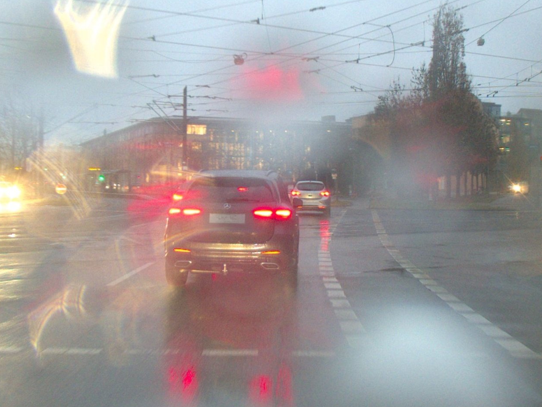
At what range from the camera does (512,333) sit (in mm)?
7285

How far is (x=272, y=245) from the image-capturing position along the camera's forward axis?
8.69 metres

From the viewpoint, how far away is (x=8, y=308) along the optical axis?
25.3ft

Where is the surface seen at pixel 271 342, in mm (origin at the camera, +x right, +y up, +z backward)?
(3, -1616, -8604)

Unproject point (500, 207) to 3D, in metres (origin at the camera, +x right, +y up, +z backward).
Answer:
(13.41, -0.21, -41.57)

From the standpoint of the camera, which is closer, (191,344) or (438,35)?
(191,344)

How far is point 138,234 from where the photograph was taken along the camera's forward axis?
872 cm

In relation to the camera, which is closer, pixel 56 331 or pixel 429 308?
pixel 56 331

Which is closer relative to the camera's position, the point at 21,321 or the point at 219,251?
the point at 21,321

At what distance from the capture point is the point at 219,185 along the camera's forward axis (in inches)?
348

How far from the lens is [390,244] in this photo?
16.3m

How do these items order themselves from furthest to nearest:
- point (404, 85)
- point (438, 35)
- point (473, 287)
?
point (438, 35)
point (404, 85)
point (473, 287)

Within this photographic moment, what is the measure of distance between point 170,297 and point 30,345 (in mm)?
2693

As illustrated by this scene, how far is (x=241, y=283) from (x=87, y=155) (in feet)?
124

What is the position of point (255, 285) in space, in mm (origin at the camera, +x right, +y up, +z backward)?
(-193, -970, -8752)

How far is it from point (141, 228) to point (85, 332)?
7.21ft

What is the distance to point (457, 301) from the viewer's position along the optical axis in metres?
8.91

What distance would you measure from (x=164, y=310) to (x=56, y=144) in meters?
37.8

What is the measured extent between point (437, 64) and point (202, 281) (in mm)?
49591

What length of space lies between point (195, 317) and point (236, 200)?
1.48 m

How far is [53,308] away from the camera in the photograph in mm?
8002

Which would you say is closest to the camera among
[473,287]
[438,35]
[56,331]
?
[56,331]

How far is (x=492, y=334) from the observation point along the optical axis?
718 cm
